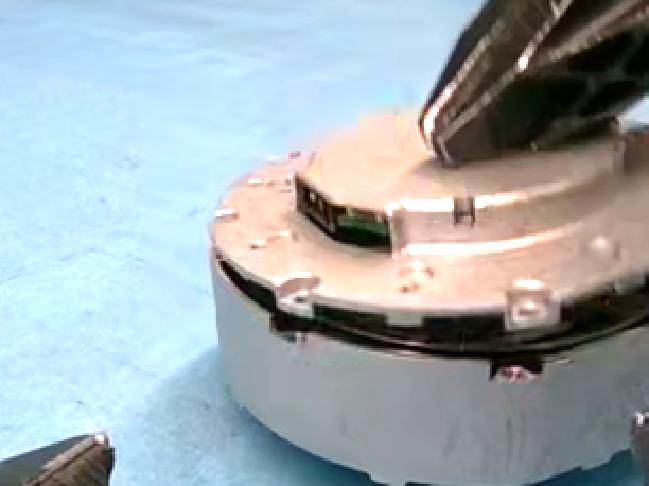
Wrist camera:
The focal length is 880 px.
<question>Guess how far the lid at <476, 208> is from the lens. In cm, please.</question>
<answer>Approx. 12.9 cm</answer>
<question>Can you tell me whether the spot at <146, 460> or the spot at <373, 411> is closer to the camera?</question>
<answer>The spot at <373, 411></answer>
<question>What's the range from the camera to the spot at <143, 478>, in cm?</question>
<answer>Approx. 14.2 cm</answer>
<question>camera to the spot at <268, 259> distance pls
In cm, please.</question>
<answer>Approx. 13.4 cm</answer>
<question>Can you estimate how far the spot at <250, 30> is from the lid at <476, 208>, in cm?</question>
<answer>Approx. 29.9 cm</answer>
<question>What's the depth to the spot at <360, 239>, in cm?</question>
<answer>Approx. 13.4 cm</answer>
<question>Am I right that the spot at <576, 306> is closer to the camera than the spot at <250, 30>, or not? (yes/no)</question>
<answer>Yes</answer>
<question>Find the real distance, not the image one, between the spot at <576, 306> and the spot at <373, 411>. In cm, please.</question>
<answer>Approx. 3.1 cm</answer>
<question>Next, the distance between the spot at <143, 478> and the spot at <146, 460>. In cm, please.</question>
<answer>Approx. 0.5 cm</answer>
